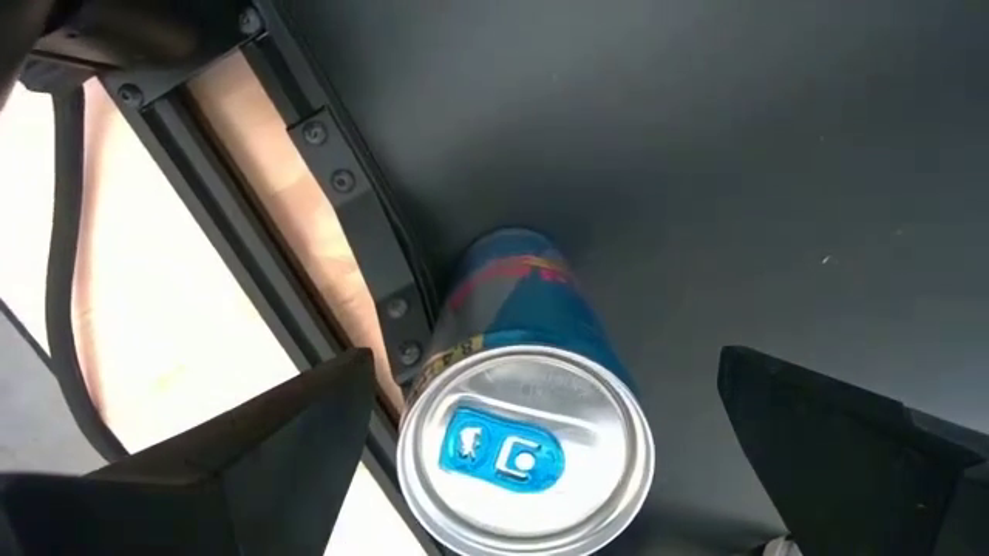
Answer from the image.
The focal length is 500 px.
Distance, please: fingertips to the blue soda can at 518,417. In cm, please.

The gap is 1.4 cm.

